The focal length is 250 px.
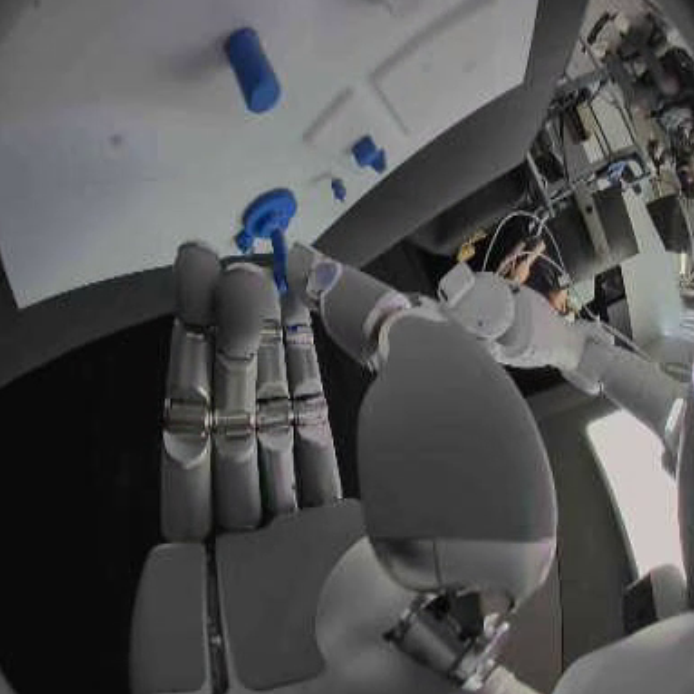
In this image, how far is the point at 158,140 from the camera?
0.327 feet

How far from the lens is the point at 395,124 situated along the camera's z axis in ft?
0.697

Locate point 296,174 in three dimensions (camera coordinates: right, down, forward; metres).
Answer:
(-0.050, -0.138, 0.220)

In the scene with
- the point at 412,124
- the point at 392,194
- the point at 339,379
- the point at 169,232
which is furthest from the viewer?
the point at 339,379

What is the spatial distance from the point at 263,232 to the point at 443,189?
1.442 feet

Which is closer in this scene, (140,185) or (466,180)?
(140,185)

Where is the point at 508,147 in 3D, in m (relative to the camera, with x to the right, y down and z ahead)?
(0.339, -0.339, 0.389)

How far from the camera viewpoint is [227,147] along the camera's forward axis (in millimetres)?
143

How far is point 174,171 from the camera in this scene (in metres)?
0.129

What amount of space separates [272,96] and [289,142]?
0.108 metres

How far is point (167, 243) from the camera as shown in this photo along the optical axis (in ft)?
0.613

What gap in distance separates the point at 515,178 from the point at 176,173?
5.007ft

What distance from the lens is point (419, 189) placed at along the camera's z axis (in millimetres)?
438

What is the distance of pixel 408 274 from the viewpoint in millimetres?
2282

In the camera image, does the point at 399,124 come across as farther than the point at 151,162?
Yes

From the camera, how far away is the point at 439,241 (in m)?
1.375

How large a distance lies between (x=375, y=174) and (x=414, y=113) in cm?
9.8
